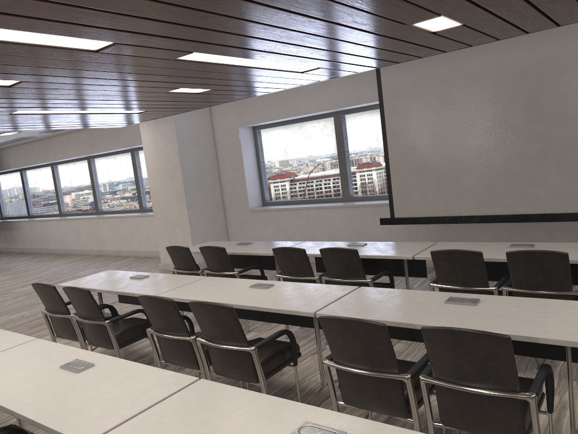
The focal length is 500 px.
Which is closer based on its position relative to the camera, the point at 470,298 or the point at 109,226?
the point at 470,298

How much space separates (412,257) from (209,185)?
5275 mm

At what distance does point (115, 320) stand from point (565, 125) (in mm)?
4680

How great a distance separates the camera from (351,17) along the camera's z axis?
9.25 ft

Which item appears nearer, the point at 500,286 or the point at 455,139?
the point at 500,286

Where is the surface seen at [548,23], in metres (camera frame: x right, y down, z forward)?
(1.90, -1.42, 3.67)

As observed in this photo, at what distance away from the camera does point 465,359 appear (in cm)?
215

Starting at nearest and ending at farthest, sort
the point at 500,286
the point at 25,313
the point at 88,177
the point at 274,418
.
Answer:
the point at 274,418
the point at 500,286
the point at 25,313
the point at 88,177

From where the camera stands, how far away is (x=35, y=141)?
500 inches

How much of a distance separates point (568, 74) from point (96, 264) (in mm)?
9189

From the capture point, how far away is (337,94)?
24.0 feet

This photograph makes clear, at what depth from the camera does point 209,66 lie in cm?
371

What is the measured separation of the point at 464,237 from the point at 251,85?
3516 mm

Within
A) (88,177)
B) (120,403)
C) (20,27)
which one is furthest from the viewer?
(88,177)

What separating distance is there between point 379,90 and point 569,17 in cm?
284

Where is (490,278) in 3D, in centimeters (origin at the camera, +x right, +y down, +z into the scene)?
(177, 54, 441)

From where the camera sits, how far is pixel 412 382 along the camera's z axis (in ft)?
7.80

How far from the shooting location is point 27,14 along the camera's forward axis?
2.12m

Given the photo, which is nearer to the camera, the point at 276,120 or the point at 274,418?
the point at 274,418

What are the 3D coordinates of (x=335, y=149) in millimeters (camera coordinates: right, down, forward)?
(742, -1079, 7979)

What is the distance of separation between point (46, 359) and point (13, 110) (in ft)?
9.11

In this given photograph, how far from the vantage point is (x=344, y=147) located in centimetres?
782

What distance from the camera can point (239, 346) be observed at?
3.02m
